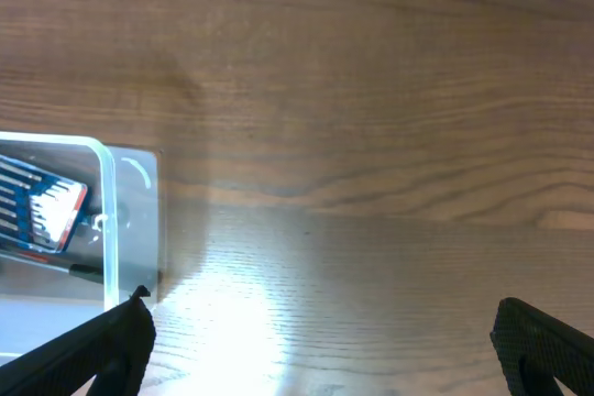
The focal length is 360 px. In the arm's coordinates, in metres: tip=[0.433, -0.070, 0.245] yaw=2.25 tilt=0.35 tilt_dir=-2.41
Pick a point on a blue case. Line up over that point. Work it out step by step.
Blue case: pixel (26, 204)
Going straight down, the gripper lands at: (327, 210)
Gap right in the picture ≈ -0.292 m
Gap up in the picture ≈ 0.007 m
Picture right, in the arm's axes = (cos(yaw), sin(yaw)) = (cos(2.25), sin(2.25)) = (-0.628, 0.778)
Picture up, in the arm's axes = (-sin(yaw), cos(yaw)) = (-0.778, -0.628)
Move = gap right × picture right + gap up × picture up = -0.292 × (-0.628, 0.778) + 0.007 × (-0.778, -0.628) = (0.178, -0.232) m
New position = tip + move = (0.433, -0.070) + (0.178, -0.232) = (0.611, -0.302) m
Length of the move = √(0.178² + (-0.232)²) = 0.292 m
Lined up before moving (within 0.02 m)? 0.292 ≥ 0.02, so no
